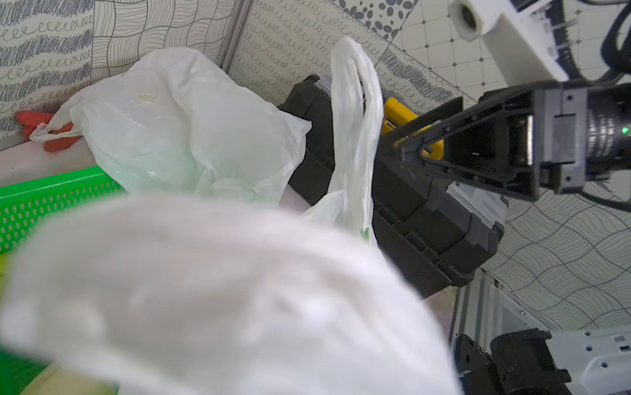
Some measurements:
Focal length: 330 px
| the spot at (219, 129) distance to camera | 43 centimetres. |
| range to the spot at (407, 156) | 25 centimetres. |
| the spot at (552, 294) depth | 81 centimetres. |
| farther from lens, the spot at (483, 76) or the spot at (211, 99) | The spot at (483, 76). |
